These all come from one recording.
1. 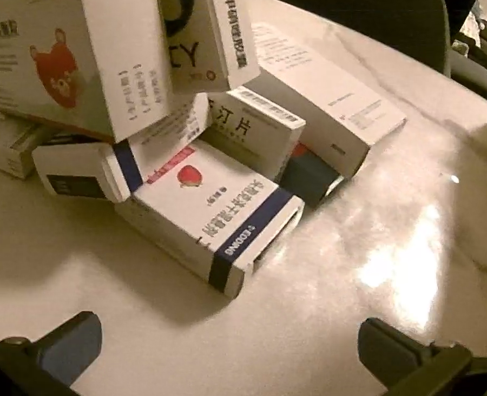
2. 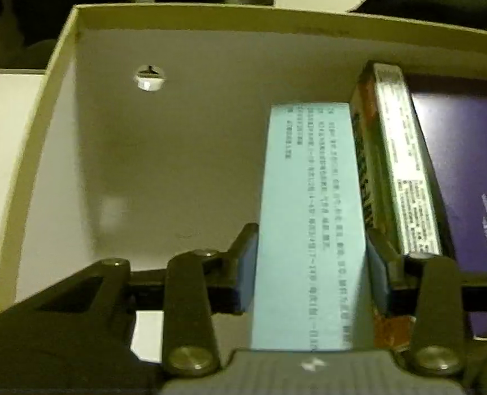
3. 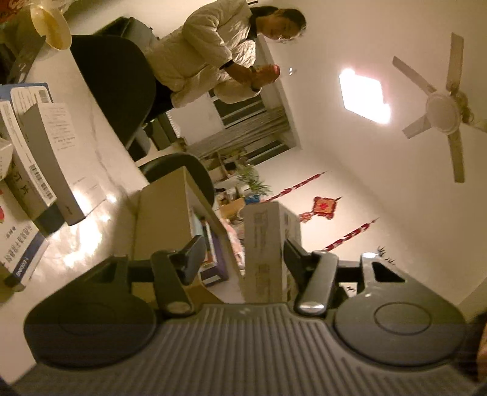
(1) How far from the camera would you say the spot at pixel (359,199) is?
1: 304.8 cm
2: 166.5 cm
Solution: 1
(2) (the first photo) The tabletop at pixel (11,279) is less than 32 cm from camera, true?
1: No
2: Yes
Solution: 2
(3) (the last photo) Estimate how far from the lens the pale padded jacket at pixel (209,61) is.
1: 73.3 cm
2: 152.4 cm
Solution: 1
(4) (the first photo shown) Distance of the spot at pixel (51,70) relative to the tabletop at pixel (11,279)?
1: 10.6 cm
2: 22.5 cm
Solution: 1
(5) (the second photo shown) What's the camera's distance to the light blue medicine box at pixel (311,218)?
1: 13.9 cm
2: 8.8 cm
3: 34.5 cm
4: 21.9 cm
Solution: 1
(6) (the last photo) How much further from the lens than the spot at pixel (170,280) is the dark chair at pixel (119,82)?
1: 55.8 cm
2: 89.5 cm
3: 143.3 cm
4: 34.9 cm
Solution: 1
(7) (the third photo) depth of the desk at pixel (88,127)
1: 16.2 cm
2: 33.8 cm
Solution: 2
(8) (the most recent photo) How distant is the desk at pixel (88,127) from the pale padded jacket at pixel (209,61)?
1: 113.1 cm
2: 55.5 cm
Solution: 2
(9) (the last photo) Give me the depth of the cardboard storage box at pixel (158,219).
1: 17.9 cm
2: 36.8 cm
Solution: 2
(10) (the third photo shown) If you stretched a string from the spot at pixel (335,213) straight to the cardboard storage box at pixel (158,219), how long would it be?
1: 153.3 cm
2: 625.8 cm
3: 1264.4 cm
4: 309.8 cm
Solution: 4
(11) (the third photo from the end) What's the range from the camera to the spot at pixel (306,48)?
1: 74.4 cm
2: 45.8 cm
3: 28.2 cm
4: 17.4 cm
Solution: 3
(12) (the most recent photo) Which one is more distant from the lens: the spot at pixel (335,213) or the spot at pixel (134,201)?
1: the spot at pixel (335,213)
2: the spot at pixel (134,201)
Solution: 1
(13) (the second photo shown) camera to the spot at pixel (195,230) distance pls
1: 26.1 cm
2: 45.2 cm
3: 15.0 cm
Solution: 1
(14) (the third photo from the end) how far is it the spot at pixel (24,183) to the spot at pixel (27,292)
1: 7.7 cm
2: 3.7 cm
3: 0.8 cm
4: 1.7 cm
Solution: 1
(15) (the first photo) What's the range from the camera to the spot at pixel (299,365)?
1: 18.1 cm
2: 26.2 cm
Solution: 1
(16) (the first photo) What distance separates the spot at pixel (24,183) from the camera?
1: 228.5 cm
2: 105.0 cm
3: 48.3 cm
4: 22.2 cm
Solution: 4
